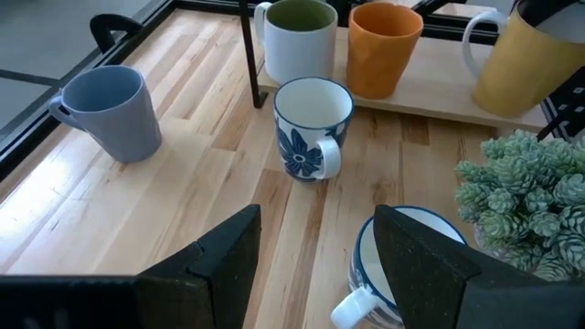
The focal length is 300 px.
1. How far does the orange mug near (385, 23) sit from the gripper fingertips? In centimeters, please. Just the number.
37.1
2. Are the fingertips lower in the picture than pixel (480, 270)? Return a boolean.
False
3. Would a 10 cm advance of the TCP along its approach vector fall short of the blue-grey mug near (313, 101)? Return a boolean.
True
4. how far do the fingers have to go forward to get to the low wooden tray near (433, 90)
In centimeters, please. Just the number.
35.0
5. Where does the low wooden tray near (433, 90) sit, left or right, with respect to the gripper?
right
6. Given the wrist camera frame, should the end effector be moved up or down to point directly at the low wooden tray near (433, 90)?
up
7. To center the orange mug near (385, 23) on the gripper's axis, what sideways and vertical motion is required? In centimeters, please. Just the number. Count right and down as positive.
(11.0, -10.2)
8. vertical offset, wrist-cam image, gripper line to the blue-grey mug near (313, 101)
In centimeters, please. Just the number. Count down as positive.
-0.9
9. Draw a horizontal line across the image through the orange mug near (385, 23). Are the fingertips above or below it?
Below
